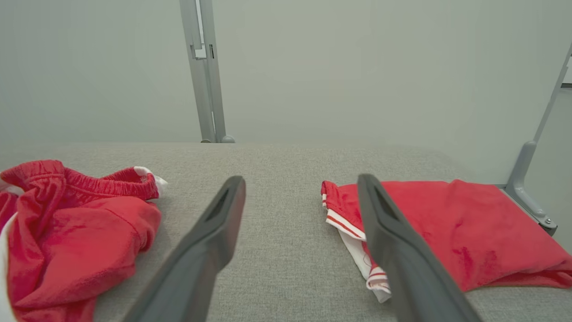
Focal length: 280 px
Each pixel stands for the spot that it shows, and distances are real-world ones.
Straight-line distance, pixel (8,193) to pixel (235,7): 0.631 m.
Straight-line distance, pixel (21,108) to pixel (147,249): 0.909 m.
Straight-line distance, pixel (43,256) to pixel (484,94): 0.977 m.
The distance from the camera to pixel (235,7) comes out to 0.709 m.
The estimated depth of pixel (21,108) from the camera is 0.828 m.
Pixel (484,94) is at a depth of 0.784 m.
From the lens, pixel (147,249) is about 0.255 m away.
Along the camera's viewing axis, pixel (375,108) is 0.815 m out.
